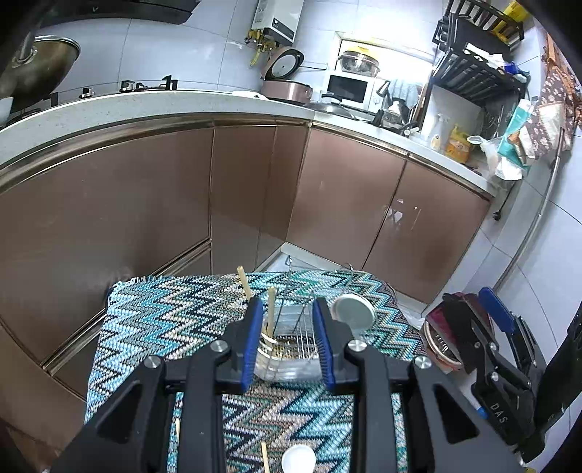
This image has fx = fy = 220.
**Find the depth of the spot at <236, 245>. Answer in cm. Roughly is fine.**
77

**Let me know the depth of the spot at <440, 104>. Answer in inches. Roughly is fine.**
37

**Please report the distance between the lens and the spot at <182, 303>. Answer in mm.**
355

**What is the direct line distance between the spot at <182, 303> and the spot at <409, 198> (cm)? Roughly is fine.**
92

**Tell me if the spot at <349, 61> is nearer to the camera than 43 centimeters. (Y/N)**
N

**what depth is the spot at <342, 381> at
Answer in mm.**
63

